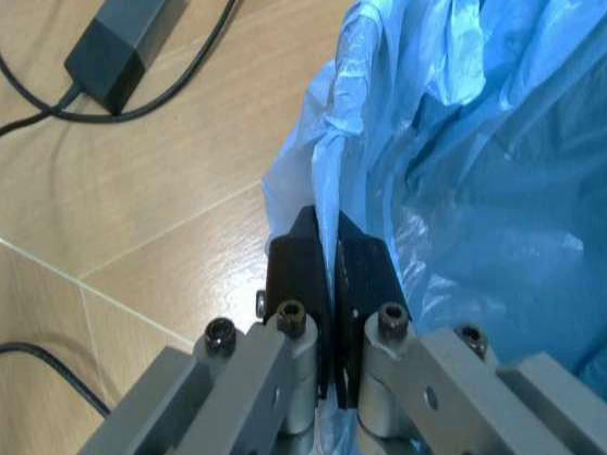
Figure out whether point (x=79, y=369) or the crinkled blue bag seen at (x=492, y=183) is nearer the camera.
crinkled blue bag seen at (x=492, y=183)
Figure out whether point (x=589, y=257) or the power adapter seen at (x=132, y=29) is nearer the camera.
point (x=589, y=257)
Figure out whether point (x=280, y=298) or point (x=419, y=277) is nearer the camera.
point (x=280, y=298)
